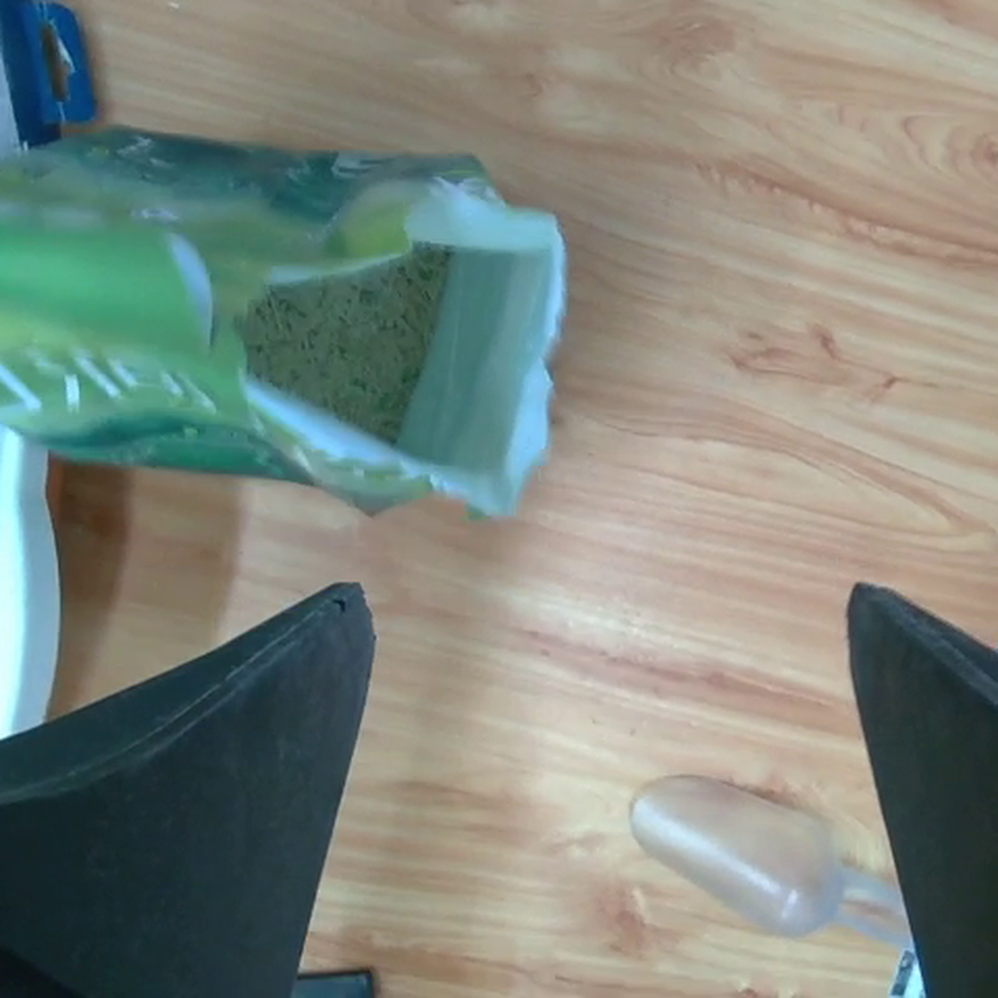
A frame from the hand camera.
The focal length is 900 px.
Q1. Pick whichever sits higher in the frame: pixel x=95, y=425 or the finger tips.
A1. Pixel x=95, y=425 is higher in the frame.

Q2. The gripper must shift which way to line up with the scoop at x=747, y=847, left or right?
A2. Right for the scoop at x=747, y=847.

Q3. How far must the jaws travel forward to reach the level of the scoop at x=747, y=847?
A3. 7.5 cm along the approach axis.

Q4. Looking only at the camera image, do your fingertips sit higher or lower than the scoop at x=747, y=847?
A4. In the camera image, the fingertips appear higher than the scoop at x=747, y=847.

